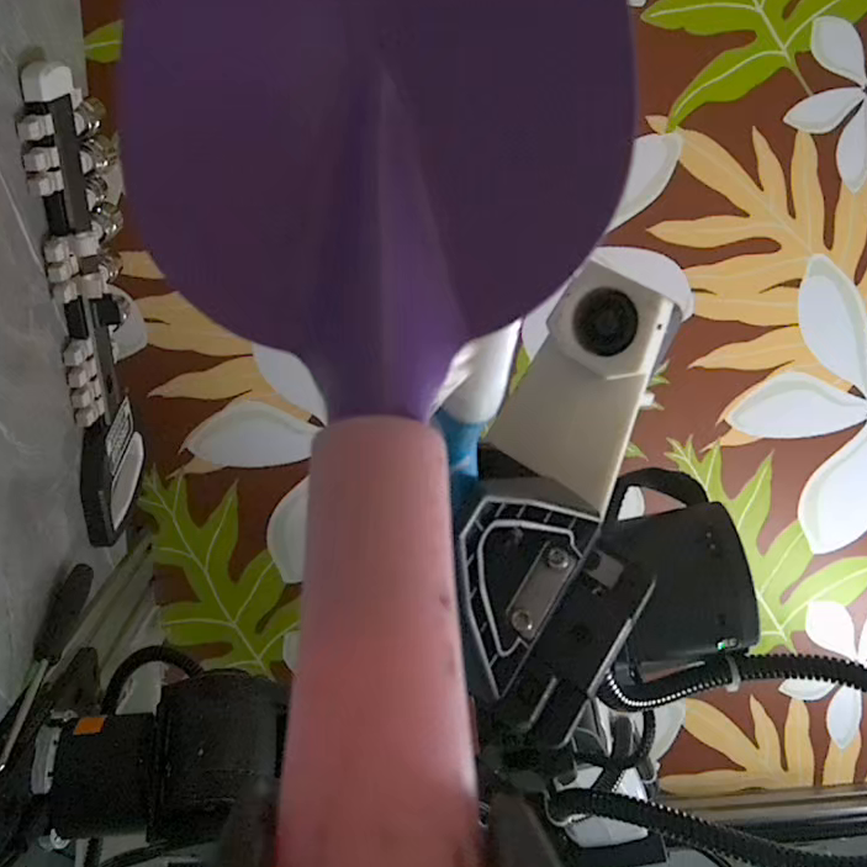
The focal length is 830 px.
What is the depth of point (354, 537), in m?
0.09
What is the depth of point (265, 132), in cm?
11.3
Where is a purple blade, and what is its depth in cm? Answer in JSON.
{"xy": [375, 4], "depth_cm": 11.2}
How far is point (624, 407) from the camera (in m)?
0.28
